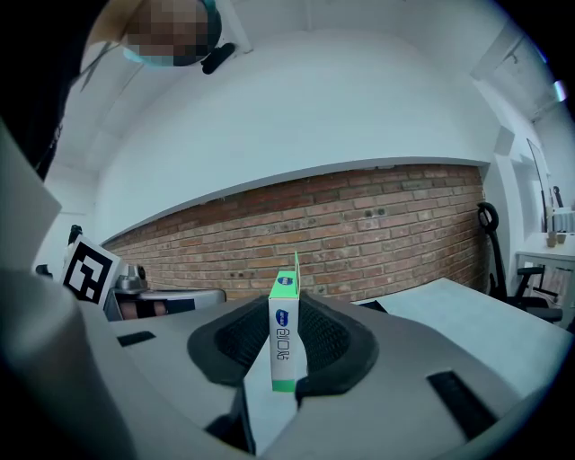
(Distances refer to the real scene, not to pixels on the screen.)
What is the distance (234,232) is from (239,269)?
21.0cm

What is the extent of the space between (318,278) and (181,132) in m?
1.302

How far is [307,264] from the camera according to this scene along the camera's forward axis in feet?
2.150

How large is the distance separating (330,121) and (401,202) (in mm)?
529

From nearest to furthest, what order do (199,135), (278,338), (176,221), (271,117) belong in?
(278,338) < (271,117) < (199,135) < (176,221)

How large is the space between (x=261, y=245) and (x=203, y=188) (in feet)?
1.425

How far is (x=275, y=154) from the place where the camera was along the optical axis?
0.557 metres

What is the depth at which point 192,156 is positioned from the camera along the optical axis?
0.655 metres

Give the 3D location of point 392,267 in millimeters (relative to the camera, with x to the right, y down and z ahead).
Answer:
(533, 200, 569)

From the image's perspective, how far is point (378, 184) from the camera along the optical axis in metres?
0.592

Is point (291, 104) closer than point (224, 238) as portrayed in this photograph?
Yes

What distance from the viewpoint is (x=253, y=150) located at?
577 mm

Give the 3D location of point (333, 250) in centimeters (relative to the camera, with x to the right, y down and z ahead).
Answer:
(22.9, 11.0, 63.3)

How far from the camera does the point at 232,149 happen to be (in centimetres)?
60.0

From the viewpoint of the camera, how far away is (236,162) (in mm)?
593

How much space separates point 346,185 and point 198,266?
3.310 feet

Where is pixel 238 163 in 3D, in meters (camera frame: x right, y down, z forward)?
(-0.229, -0.304, 0.591)

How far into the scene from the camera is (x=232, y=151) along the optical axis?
0.600 metres

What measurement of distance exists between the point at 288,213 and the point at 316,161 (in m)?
0.281

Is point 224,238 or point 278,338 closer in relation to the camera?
point 278,338

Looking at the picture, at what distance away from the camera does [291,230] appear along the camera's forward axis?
675 mm

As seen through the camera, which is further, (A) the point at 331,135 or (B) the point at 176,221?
(B) the point at 176,221

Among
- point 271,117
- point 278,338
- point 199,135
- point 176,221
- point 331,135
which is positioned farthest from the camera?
point 176,221
